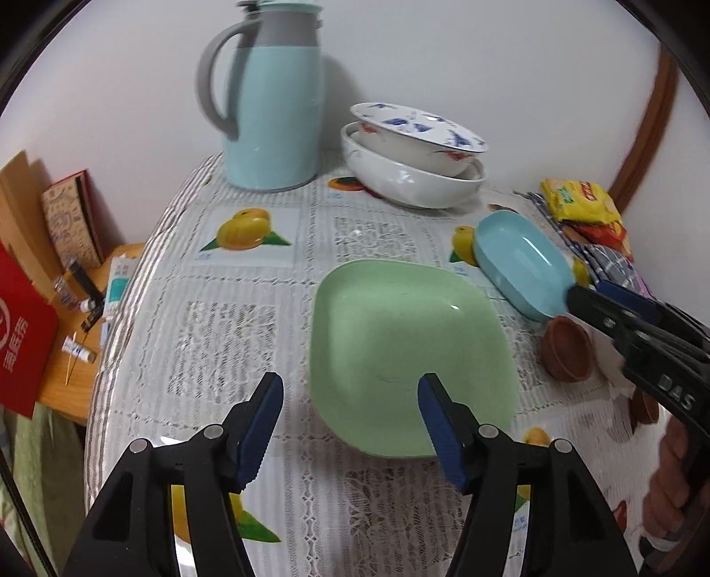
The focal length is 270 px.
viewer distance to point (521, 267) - 0.273m
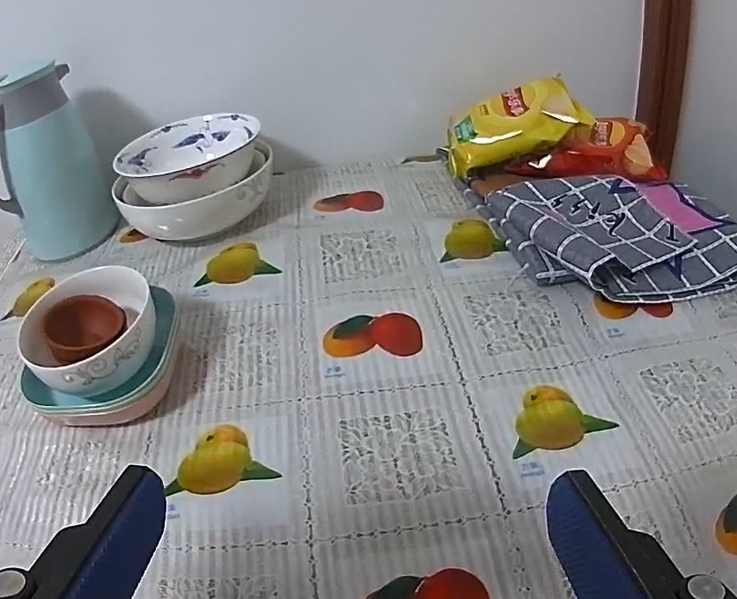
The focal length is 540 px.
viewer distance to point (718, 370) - 0.386m
